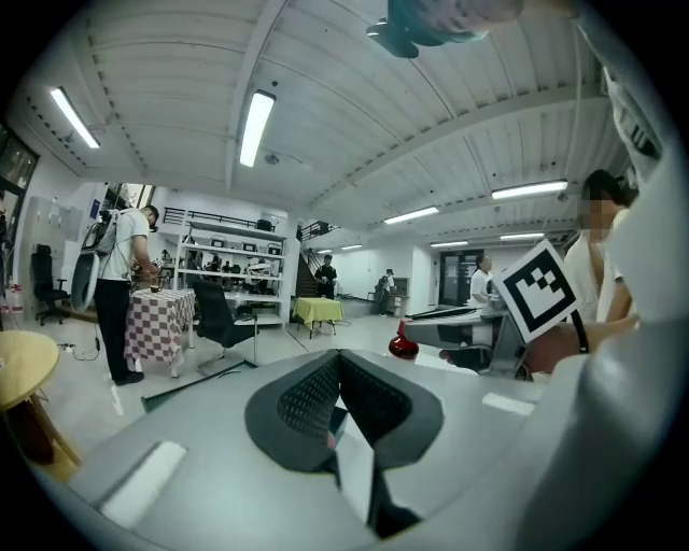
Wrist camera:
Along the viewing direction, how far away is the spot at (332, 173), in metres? 2.587 m from the camera.
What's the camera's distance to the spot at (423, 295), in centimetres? Depth: 507.7 cm.
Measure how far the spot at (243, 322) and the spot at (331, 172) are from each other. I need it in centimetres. Estimated: 307.3 cm.
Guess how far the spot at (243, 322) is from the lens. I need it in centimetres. The depth is 261.1 cm.
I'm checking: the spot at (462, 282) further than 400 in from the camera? nope
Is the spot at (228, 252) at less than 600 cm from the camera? yep
